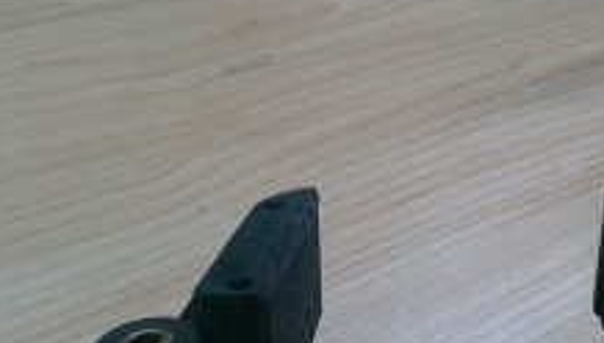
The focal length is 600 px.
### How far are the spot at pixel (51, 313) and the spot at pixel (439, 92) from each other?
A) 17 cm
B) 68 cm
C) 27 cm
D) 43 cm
A

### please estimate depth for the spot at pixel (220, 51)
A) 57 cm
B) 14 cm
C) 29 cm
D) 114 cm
C

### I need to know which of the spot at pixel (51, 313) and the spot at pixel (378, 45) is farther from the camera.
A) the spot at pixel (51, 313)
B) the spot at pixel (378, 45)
B

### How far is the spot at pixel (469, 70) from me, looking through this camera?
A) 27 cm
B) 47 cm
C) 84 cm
A

